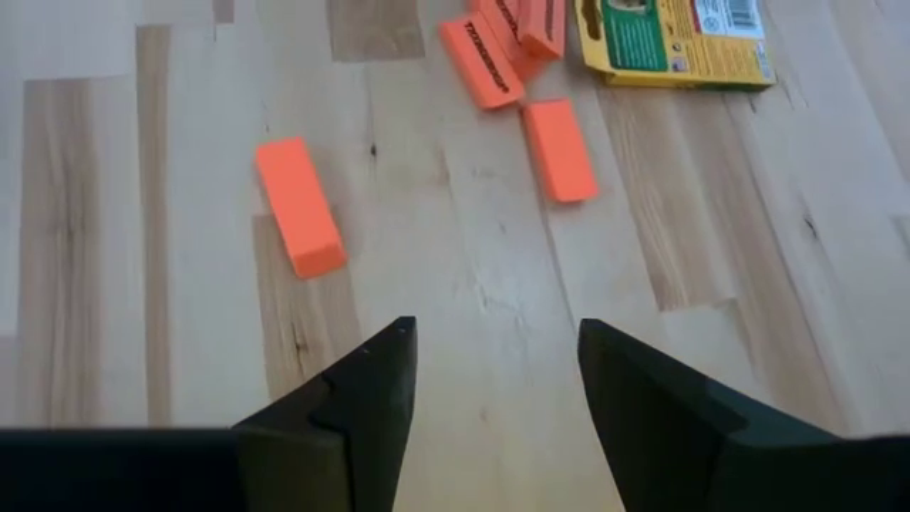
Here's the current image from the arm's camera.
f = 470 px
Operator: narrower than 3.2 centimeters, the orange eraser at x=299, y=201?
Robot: yes
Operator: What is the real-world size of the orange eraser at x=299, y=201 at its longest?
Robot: 6 centimeters
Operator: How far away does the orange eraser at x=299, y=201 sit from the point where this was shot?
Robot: 19 centimeters
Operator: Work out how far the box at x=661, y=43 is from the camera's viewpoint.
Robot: 25 centimeters
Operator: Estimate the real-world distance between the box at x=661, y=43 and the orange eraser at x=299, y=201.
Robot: 21 centimeters
